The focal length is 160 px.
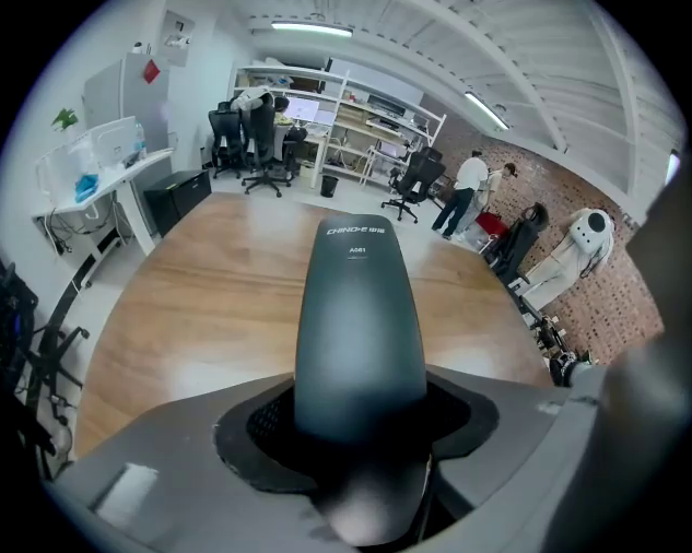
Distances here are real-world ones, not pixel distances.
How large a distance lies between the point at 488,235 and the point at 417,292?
3.362 metres

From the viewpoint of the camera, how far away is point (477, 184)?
174.1 cm

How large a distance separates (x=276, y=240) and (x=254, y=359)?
194 millimetres

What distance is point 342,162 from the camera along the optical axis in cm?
273.4

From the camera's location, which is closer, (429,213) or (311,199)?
(311,199)

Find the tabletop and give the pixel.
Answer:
(183,304)

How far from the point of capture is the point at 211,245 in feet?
0.739

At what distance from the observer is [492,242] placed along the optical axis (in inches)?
89.81

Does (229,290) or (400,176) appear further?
(400,176)

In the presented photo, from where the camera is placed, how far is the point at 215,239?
0.771 feet

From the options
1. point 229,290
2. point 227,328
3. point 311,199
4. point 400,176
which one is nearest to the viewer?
point 227,328

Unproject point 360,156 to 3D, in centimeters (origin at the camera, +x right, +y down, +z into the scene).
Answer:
(25.1, -219.6, 263.3)

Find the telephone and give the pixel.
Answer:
(358,316)

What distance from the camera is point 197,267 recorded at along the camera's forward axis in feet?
0.633

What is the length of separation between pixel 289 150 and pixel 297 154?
350mm

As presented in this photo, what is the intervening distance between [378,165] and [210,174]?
2855 mm

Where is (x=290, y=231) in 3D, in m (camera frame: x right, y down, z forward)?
(-0.106, -0.086, 0.300)

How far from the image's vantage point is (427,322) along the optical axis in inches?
9.54

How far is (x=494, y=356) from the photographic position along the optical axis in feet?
0.751
